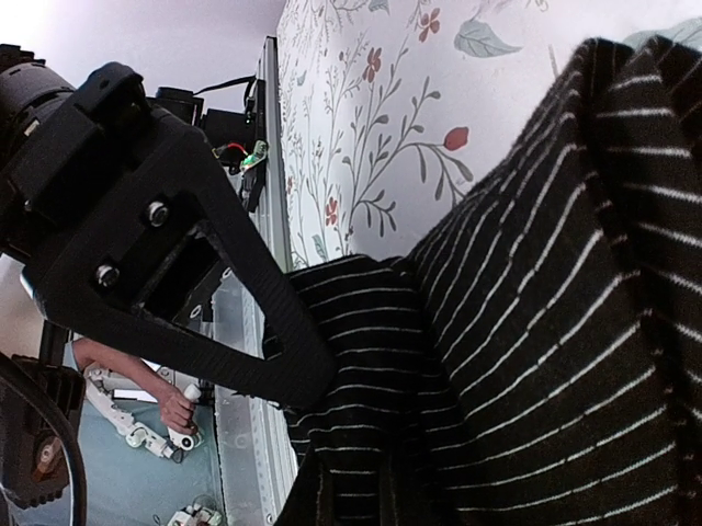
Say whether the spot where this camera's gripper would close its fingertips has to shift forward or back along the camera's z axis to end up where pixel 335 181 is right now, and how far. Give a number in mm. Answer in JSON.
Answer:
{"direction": "forward", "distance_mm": 98}

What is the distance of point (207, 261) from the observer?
0.13 meters

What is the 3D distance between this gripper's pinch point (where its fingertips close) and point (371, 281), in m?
0.05

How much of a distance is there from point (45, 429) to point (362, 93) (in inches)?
7.82

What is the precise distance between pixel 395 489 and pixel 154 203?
0.282 ft

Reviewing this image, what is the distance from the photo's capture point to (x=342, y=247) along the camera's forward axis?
175 millimetres

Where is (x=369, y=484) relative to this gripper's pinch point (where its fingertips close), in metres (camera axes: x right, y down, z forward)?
(0.002, -0.005, -0.024)

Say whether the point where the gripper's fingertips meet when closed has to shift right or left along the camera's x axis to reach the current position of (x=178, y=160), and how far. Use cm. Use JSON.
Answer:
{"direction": "left", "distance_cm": 4.5}

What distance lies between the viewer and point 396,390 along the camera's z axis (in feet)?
0.27

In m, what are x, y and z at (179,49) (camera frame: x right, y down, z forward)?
(-0.283, -0.344, 0.500)

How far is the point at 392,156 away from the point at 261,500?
1.046 ft

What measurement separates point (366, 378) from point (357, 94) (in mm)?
144

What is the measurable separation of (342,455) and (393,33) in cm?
16.2

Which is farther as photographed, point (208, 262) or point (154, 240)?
point (208, 262)

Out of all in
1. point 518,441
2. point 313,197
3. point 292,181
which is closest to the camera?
point 518,441

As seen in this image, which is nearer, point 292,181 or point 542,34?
point 542,34

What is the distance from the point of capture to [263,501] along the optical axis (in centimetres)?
28.1

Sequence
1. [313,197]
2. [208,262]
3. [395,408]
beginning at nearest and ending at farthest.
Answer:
[395,408], [208,262], [313,197]

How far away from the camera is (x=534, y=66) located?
78 millimetres

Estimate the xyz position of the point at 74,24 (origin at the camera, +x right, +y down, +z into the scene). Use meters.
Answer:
(-0.442, -0.374, 0.395)

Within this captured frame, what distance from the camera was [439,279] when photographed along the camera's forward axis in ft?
0.28

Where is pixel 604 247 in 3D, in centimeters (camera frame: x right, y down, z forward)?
(3.4, -0.2, 4.3)

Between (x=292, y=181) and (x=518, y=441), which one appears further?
(x=292, y=181)

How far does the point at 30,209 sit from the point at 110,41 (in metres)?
0.60

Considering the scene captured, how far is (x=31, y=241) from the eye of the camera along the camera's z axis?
72 millimetres

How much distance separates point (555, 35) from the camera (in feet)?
0.23

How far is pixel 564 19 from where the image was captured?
0.07 metres
